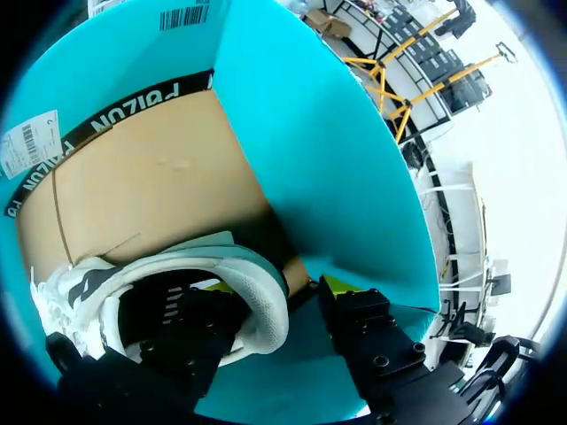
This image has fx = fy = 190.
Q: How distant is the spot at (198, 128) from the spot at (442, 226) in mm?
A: It comes to 3008 mm.
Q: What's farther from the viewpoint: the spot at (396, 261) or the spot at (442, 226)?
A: The spot at (442, 226) is the more distant one.
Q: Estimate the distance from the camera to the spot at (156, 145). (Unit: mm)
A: The spot at (156, 145) sits about 160 mm away.
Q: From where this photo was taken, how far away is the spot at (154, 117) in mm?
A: Somewhere near 160 mm.
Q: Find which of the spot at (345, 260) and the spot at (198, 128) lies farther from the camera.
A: Looks like the spot at (198, 128).
